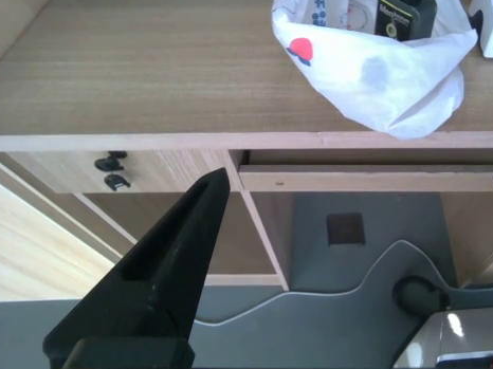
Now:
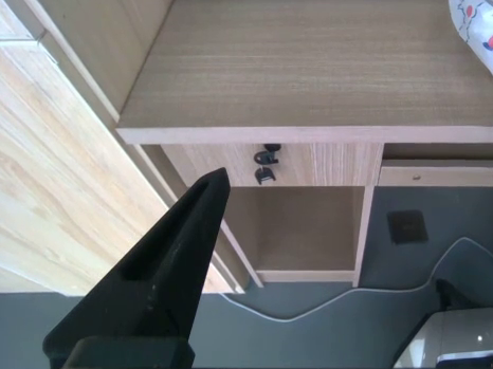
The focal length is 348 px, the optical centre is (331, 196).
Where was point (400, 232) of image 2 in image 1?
[337, 234]
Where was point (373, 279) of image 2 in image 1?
[305, 282]
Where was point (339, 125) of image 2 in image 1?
[163, 132]
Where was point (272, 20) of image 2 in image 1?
[137, 27]
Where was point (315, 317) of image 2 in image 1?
[244, 320]
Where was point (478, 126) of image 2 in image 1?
[303, 132]
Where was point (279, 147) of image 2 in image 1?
[125, 154]
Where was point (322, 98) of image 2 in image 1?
[157, 105]
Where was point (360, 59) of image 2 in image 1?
[209, 65]
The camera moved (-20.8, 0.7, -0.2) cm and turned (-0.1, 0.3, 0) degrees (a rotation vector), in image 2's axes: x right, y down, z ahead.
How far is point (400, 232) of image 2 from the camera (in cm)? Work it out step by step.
Same point in image 1: (337, 234)
Lens distortion: small
Corrected for the turn = (337, 234) rotated by (0.1, -0.3, 0) degrees = (335, 233)
Disparity in x = 335 - 400 = -65 px
Pixels from centre = 335 - 331 = 4 px
Depth = (focal length · move right - pixels from centre · move ahead) / disparity = (348 · (-20.8) - 4 · (-0.2)) / (-65) = (-7238.4 - (-0.8)) / (-65) = -7237.6 / (-65) = 111.3 cm
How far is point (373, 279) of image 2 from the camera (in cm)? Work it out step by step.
Same point in image 1: (305, 282)
Lens distortion: small
Corrected for the turn = (305, 282) rotated by (0.1, -0.3, 0) degrees = (303, 281)
Disparity in x = 303 - 373 = -70 px
Pixels from centre = 303 - 331 = -28 px
Depth = (focal length · move right - pixels from centre · move ahead) / disparity = (348 · (-20.8) - (-28) · (-0.2)) / (-70) = (-7238.4 - 5.6) / (-70) = -7244 / (-70) = 103.5 cm
